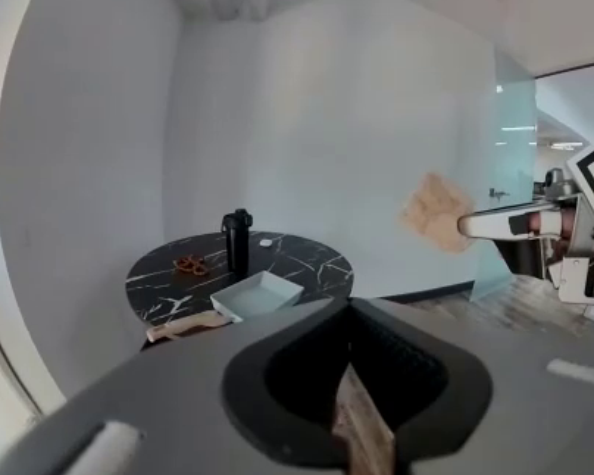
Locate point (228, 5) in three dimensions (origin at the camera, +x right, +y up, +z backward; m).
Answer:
(-0.504, 1.332, -0.887)

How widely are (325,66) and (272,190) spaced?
2.823ft

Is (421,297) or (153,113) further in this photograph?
(421,297)

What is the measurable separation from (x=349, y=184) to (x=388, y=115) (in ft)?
1.810

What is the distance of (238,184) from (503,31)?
9.671 ft

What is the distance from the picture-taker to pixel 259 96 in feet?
3.853

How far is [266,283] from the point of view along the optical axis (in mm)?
706

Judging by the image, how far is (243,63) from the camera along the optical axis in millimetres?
1108

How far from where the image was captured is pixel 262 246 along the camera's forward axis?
1025 mm

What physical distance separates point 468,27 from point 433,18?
0.408m

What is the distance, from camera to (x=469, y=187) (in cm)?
141.1

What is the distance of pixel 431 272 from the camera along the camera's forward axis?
163.4 centimetres

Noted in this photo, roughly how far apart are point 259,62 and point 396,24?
3.406 feet

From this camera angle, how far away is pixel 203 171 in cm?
130.7

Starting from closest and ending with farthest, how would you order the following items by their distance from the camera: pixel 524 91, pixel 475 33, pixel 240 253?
1. pixel 240 253
2. pixel 475 33
3. pixel 524 91

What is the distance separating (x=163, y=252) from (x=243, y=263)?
0.375 metres

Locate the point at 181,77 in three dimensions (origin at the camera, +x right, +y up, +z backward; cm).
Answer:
(-77.4, 93.8, -112.0)

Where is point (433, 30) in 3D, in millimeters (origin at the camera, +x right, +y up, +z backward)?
(981, 1562, -1000)

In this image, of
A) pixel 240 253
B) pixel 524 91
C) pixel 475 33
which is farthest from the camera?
pixel 524 91

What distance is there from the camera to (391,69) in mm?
1117

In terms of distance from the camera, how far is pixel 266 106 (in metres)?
1.196

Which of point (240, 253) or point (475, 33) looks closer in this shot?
point (240, 253)
